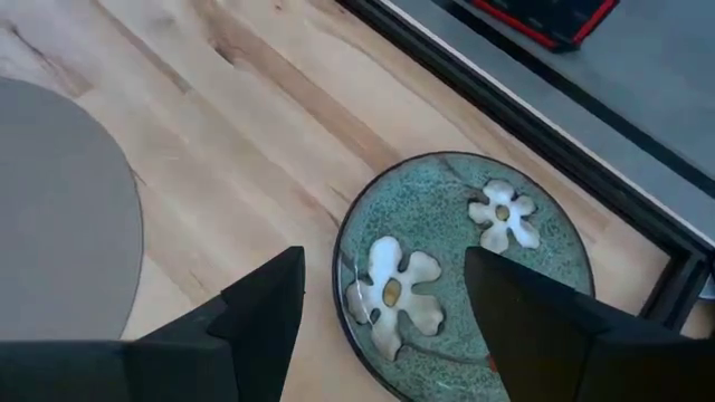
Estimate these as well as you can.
fingertip-to-floral plate located at x=450, y=248 distance: 21.3 centimetres
